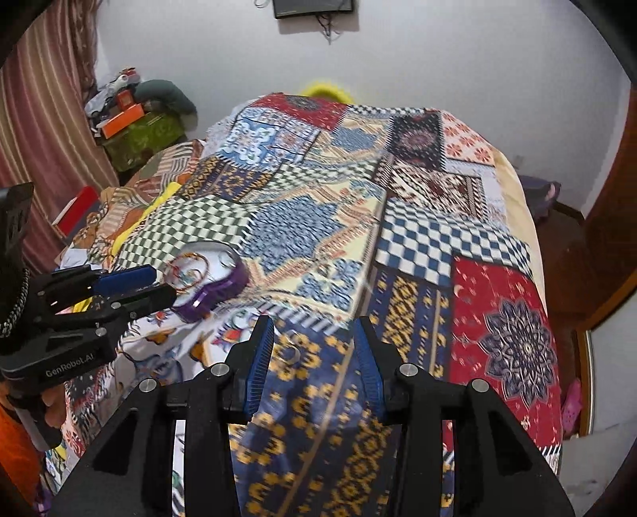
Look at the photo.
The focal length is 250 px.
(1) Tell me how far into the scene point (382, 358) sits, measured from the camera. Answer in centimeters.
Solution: About 8.4 cm.
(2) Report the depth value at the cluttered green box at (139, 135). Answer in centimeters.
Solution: About 107.2 cm.
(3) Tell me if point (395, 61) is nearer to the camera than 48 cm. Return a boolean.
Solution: False
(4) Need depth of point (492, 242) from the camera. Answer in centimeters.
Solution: About 25.1 cm.
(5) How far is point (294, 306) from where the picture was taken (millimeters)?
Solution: About 210 mm.
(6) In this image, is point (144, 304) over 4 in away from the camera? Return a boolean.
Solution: True
